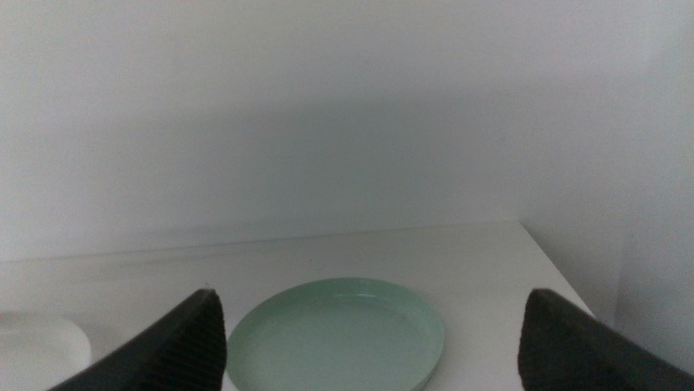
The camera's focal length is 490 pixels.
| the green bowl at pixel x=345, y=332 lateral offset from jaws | 1.0cm to the left. |
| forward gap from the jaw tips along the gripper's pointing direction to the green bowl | 28.6cm. |
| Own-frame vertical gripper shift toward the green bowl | Down. |
